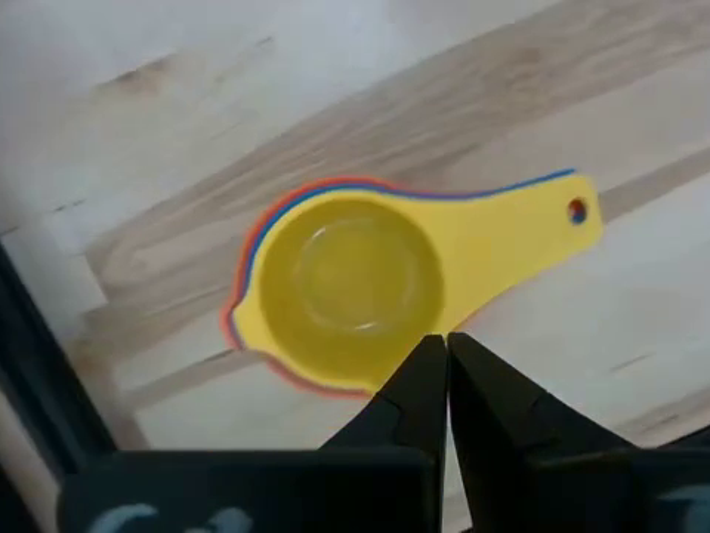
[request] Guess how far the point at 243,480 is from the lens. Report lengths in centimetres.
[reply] approximately 3.6 cm
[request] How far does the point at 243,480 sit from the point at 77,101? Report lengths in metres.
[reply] approximately 0.229 m
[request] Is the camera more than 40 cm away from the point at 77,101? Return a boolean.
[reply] false
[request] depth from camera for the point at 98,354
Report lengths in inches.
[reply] approximately 9.4 in
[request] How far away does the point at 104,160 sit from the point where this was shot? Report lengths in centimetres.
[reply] approximately 22.2 cm
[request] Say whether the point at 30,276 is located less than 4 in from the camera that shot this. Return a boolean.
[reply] false
